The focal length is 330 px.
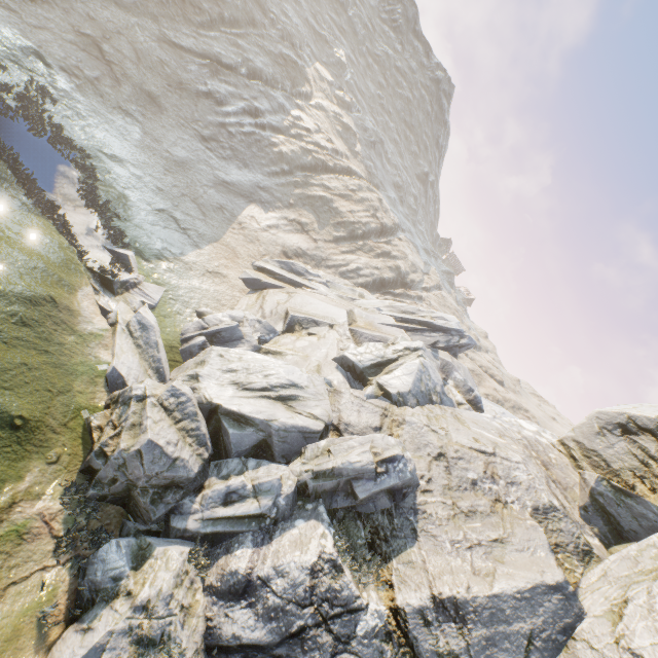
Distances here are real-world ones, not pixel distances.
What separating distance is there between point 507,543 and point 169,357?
14960mm

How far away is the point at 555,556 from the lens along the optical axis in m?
10.4

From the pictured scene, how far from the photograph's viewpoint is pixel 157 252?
1858 centimetres

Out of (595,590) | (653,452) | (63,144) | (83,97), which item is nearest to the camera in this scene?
(595,590)

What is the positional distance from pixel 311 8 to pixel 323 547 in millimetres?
75776

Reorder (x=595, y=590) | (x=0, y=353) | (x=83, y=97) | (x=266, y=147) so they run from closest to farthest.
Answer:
(x=0, y=353), (x=595, y=590), (x=83, y=97), (x=266, y=147)

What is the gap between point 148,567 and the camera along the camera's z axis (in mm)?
8156

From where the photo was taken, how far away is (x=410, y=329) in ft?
76.8

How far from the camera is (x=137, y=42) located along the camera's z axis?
24953 millimetres

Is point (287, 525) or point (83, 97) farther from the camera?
point (83, 97)

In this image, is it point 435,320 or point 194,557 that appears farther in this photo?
point 435,320

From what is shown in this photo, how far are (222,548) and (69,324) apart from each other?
889 cm

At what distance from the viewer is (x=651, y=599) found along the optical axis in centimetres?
863

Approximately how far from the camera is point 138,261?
55.8 ft

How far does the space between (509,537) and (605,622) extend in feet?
8.90

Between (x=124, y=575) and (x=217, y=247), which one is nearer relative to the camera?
(x=124, y=575)

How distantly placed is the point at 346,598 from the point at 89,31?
112ft

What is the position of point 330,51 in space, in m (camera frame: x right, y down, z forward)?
(0.26, -47.35, 56.22)

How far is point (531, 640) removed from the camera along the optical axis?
8875 millimetres

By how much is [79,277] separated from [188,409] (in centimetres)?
721

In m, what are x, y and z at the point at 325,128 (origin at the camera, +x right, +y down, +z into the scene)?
(-0.49, -27.24, 44.59)

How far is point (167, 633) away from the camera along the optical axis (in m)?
7.45

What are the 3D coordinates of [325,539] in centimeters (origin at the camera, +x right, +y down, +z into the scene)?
(-11, 638, 998)
